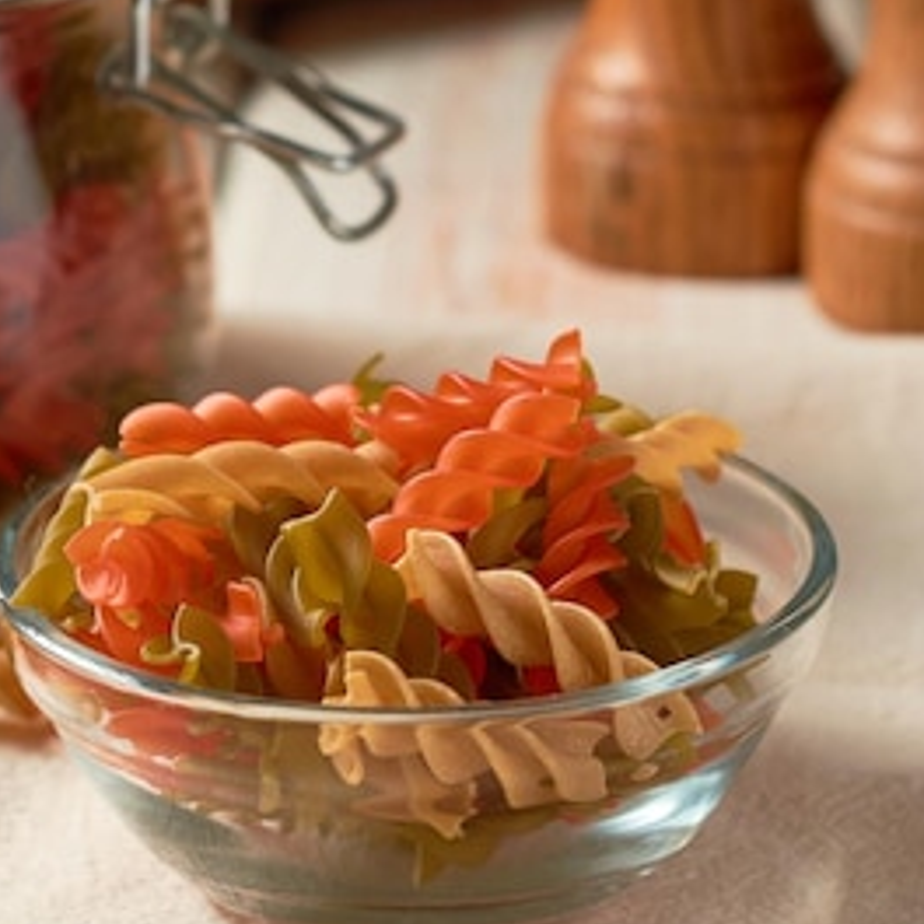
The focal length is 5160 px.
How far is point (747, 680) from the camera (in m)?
0.607
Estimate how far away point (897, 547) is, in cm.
72.1
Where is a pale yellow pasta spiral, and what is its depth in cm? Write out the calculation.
Location: (236, 481)
Opposite edges: (82, 488), (386, 474)
Apparent span = sqrt((386 - 82)**2 + (488 - 474)**2) = 304 px
Actual span ~ 3.6 cm
Depth = focal length * actual span / apparent span = 5160 * 3.6 / 304 = 61.1 cm
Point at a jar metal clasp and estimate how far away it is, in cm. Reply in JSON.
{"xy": [215, 106], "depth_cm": 72.4}
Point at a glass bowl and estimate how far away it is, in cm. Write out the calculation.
Location: (435, 768)
Opposite edges: (106, 796), (785, 698)
Apparent span = sqrt((785 - 106)**2 + (796 - 698)**2) = 686 px
Actual span ~ 8.0 cm
Depth = focal length * actual span / apparent span = 5160 * 8.0 / 686 = 60.2 cm
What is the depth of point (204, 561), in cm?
61.3
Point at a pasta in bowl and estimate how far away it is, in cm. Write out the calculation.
Location: (414, 642)
Opposite edges: (15, 656), (820, 628)
Apparent span = sqrt((820 - 15)**2 + (656 - 628)**2) = 805 px
Actual span ~ 9.4 cm
Depth = focal length * actual span / apparent span = 5160 * 9.4 / 805 = 60.3 cm
